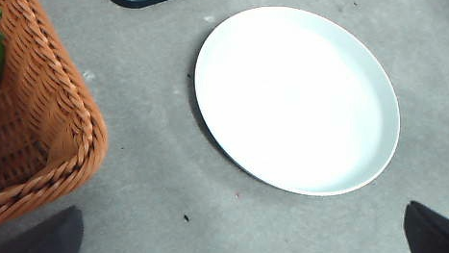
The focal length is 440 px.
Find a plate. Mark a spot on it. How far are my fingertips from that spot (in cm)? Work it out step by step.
Where the fingertips would meet: at (249, 216), depth ≈ 12.3 cm
Plate: at (297, 101), depth ≈ 38.8 cm
Forward = object depth - fingertip depth = 38.8 - 12.3 = 26.5 cm
Right of the fingertips ≈ 4.5 cm
Down from the fingertips ≈ -3.8 cm
Distance = √(forward² + right² + down²) = √(26.5² + 4.5² + (-3.8)²) = 27.1 cm
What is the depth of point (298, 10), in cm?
42.1
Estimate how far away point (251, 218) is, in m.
0.329
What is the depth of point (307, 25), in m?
0.424
